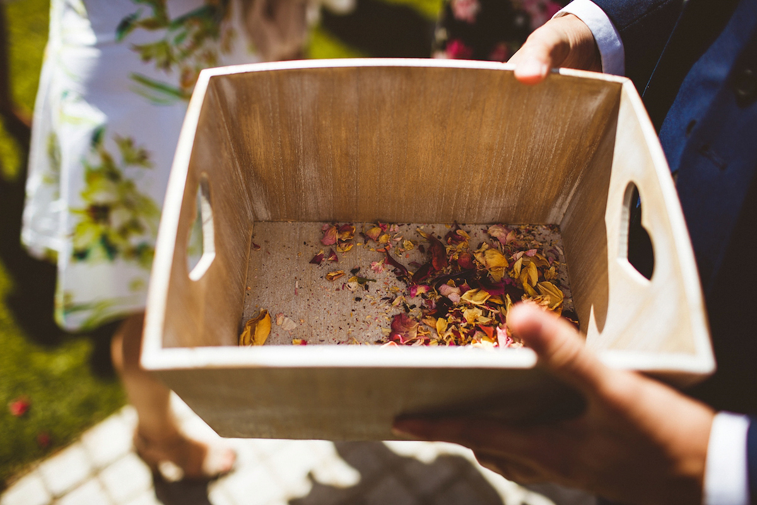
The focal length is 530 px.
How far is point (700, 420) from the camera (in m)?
0.42
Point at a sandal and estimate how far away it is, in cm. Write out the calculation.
Location: (185, 458)
Endpoints: (135, 451), (234, 464)
Size in the image = sqrt((234 - 135)**2 + (464 - 451)**2) = 100 px
Real size ~ 18.0 cm
Distance from the camera = focal length * real size / size in the image = 530 * 18.0 / 100 = 95.4 cm
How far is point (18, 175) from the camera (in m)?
1.32
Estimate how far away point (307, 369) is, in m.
0.39
